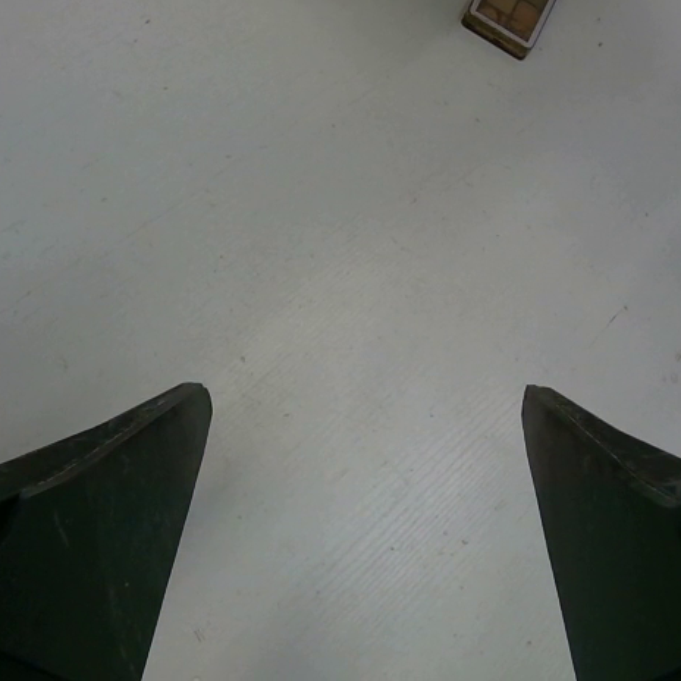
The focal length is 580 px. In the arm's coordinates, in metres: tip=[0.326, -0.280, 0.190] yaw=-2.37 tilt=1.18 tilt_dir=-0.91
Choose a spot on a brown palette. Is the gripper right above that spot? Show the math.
Brown palette: pixel (510, 6)
Going straight down, the gripper lands at: (297, 450)
Offset right in the image ≈ 0.133 m
Offset up in the image ≈ 0.307 m
Image right, in the arm's axes = (cos(yaw), sin(yaw)) = (cos(-2.37), sin(-2.37)) = (-0.717, -0.697)
Image up, in the arm's axes = (-sin(yaw), cos(yaw)) = (0.697, -0.717)
Move = offset right · image right + offset up · image up = 0.133 · (-0.717, -0.697) + 0.307 · (0.697, -0.717) = (0.119, -0.313) m
Goal = tip + move = (0.326, -0.280) + (0.119, -0.313) = (0.445, -0.593) m
Distance to move = √(0.119² + (-0.313)²) = 0.335 m
Lined up (within 0.02 m)? 0.335 ≥ 0.02, so no
